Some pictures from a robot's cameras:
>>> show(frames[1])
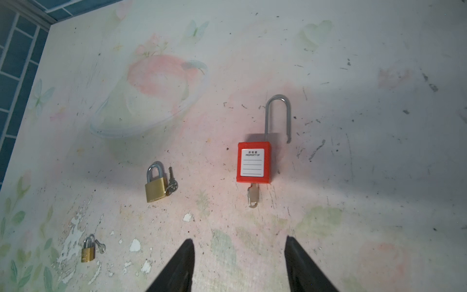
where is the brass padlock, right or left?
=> left
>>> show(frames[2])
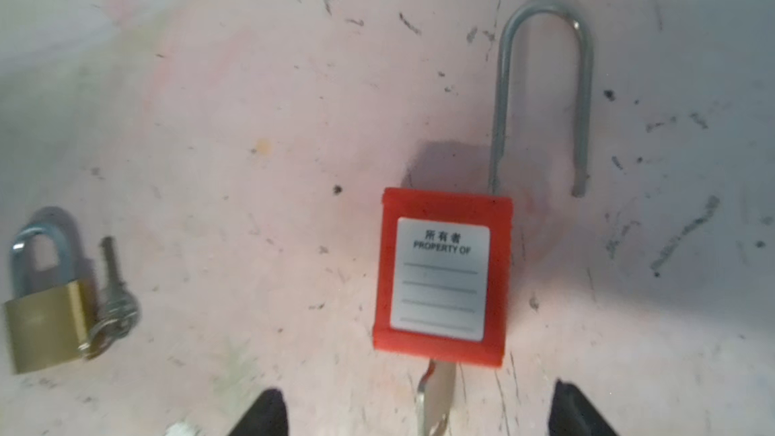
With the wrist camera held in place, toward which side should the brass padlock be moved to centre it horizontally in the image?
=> right
